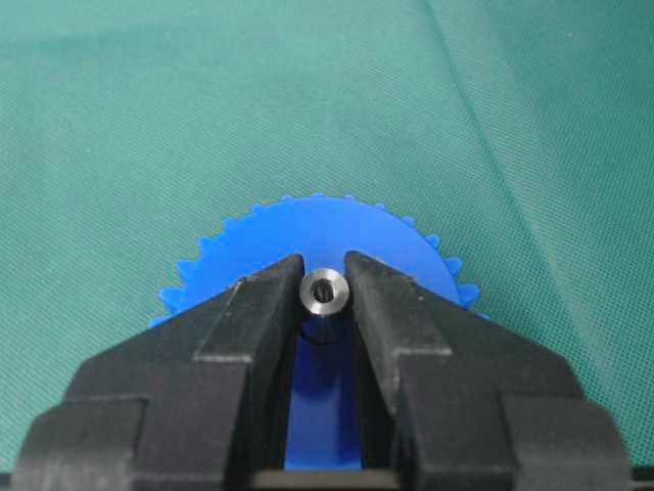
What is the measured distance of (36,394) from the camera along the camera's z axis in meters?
0.169

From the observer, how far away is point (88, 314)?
0.178 metres

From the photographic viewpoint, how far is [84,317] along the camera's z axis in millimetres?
178

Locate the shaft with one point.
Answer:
(324, 292)
